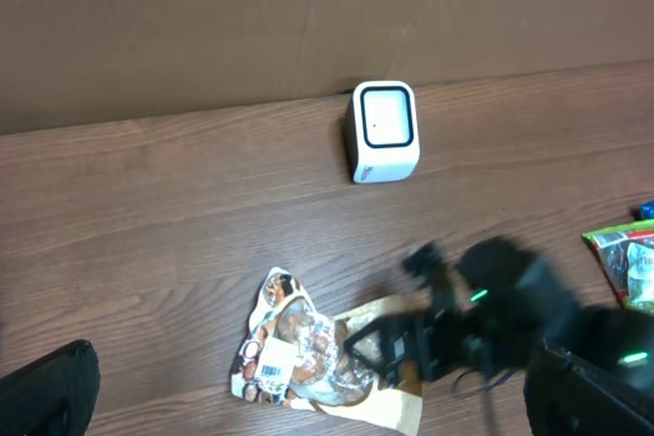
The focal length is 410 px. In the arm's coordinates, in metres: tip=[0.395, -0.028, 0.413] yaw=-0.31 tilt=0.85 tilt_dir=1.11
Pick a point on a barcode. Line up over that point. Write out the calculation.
Barcode: pixel (272, 370)
Where the gripper would land: (246, 378)
Offset right in the picture ≈ 0.030 m
Offset up in the picture ≈ 0.009 m
Picture right, in the arm's axes = (cos(yaw), sin(yaw)) = (cos(-0.31), sin(-0.31)) = (0.952, -0.305)
Picture up, in the arm's axes = (-sin(yaw), cos(yaw)) = (0.305, 0.952)
Move = offset right × picture right + offset up × picture up = 0.030 × (0.952, -0.305) + 0.009 × (0.305, 0.952) = (0.031, -0.001) m
Goal = tip + move = (0.395, -0.028) + (0.031, -0.001) = (0.426, -0.029) m
Distance to move = √(0.031² + (-0.001)²) = 0.031 m
Lined up to begin with (within 0.02 m)? 0.031 ≥ 0.02, so no
